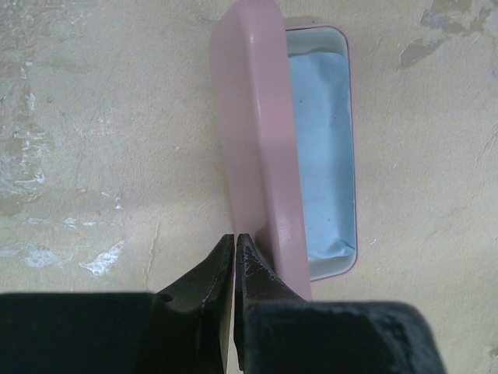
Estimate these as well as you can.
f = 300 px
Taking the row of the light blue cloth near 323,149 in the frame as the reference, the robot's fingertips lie below it.
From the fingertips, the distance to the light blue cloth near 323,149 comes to 8.8 cm.
